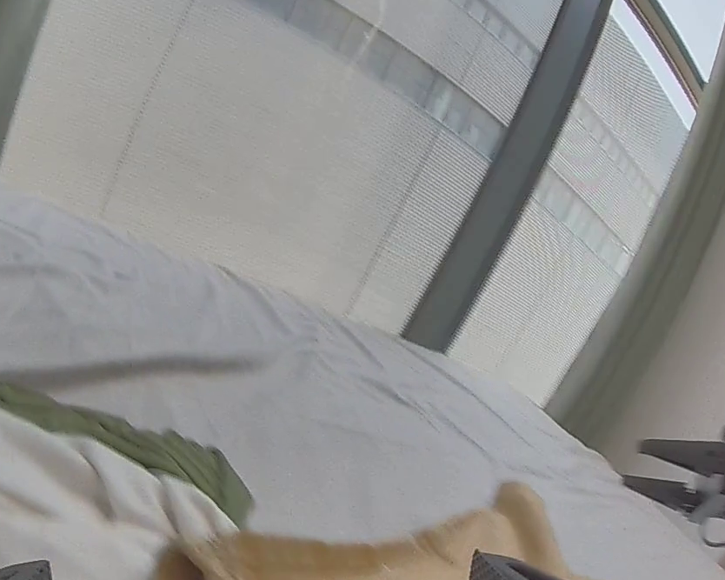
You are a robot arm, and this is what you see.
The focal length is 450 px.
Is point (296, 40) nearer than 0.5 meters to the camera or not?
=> no
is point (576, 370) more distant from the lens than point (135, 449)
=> yes
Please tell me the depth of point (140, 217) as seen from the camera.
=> Point (140, 217) appears at a camera distance of 1.017 meters.
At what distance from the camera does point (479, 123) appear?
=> The depth of point (479, 123) is 1.466 meters.
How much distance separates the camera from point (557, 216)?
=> The z-distance from the camera to point (557, 216) is 1.611 meters.
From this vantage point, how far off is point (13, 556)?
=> The camera is separated from point (13, 556) by 0.106 meters.
